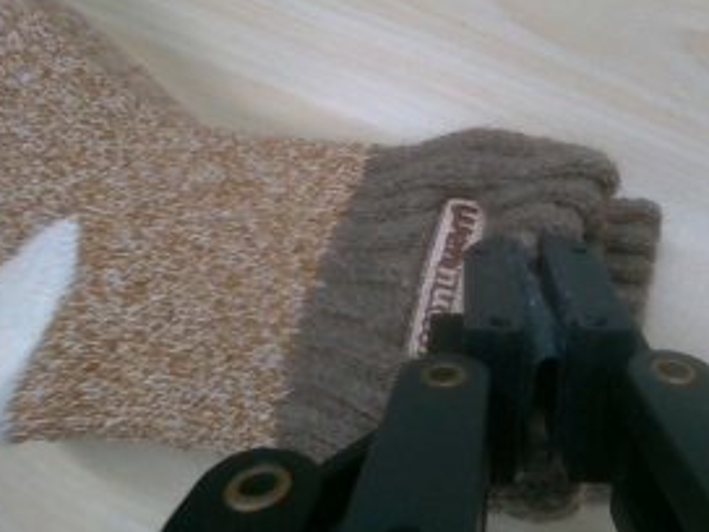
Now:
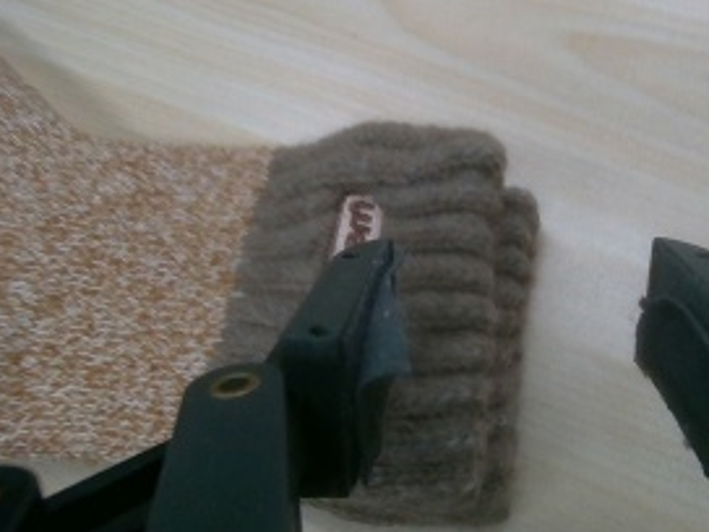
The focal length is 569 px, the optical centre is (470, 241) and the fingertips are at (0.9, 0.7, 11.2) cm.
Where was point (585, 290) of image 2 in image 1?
[697, 292]
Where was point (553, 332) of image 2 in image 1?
[668, 330]
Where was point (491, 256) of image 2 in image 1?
[604, 262]
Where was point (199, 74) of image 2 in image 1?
[304, 58]
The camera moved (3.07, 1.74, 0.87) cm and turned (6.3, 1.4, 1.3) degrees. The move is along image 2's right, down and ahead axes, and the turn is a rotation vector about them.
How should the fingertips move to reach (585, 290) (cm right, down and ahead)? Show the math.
Match in image 1: (697, 292)
Lens distortion: small
With the camera's turn undone = (697, 292) rotated by (-6.3, -1.4, -1.3) degrees = (686, 350)
Parallax in x = 686 − 585 = 101 px
Pixels from centre = 686 − 470 = 216 px
Depth = (focal length × move right − pixels from centre × move ahead) / parallax = (569 × 3.07 − 216 × 0.87) / 101 = (1746.83 − 187.92) / 101 = 1558.91 / 101 = 15.4 cm
Right of the camera = (x − centre x) × depth / focal length = (585 − 470) × 15.4 / 569 = 3.1 cm
Down from the camera = (y − centre y) × depth / focal length = (290 − 241) × 15.4 / 569 = 1.3 cm
Offset = (right, down, depth) − fingertips = (3.1, 1.3, 15.4) − (0.9, 0.7, 11.2) = (2.2, 0.6, 4.2) cm
Is that point where the fingertips would close? no
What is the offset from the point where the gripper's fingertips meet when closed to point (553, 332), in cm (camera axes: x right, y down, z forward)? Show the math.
Match in image 1: (668, 330)
Lens distortion: small
With the camera's turn undone = (668, 330) rotated by (-6.3, -1.4, -1.3) degrees = (660, 390)
Parallax in x = 660 − 553 = 107 px
Pixels from centre = 660 − 470 = 190 px
Depth = (focal length × move right − pixels from centre × move ahead) / parallax = (569 × 3.07 − 190 × 0.87) / 107 = (1746.83 − 165.3) / 107 = 1581.53 / 107 = 14.8 cm
Right of the camera = (x − centre x) × depth / focal length = (553 − 470) × 14.8 / 569 = 2.2 cm
Down from the camera = (y − centre y) × depth / focal length = (332 − 241) × 14.8 / 569 = 2.4 cm
Offset = (right, down, depth) − fingertips = (2.2, 2.4, 14.8) − (0.9, 0.7, 11.2) = (1.3, 1.7, 3.6) cm
Is that point where the fingertips would close? no
